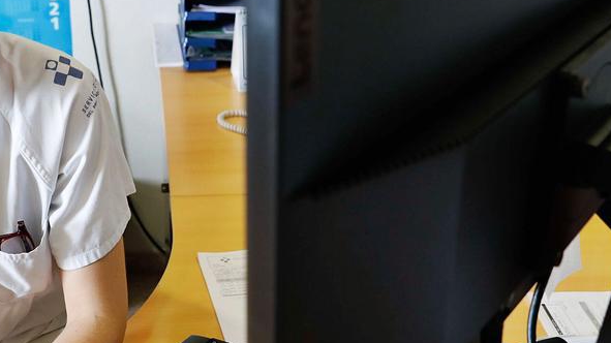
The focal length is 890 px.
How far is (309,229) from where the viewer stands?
1.21 feet

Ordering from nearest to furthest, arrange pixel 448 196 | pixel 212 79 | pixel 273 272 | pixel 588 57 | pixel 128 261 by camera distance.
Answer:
pixel 273 272
pixel 448 196
pixel 588 57
pixel 212 79
pixel 128 261

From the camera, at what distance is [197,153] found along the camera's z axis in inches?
69.5

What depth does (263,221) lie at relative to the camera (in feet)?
1.17

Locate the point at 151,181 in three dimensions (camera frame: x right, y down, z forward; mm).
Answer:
(-489, 31, 2782)

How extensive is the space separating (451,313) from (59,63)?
91cm

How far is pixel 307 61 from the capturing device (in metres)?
0.34

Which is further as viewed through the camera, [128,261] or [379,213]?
[128,261]

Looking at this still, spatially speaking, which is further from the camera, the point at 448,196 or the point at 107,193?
the point at 107,193

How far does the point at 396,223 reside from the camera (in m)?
0.42

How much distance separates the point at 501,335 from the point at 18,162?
0.79m

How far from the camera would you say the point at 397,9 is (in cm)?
39

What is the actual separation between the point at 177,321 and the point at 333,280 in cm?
81

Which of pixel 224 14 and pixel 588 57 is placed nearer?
pixel 588 57

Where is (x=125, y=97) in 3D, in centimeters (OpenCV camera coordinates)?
(-55, -22, 265)

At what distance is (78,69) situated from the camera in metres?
1.26

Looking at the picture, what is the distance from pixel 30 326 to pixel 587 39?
1.03 metres

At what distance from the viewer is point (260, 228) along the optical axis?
0.36m

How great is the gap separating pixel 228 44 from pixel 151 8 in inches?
15.7

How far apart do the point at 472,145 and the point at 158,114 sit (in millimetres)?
2320

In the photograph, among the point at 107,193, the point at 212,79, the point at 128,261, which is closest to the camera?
the point at 107,193

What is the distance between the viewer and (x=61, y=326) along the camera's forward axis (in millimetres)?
1348

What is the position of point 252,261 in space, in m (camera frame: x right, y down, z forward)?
(-0.02, 0.04, 0.37)
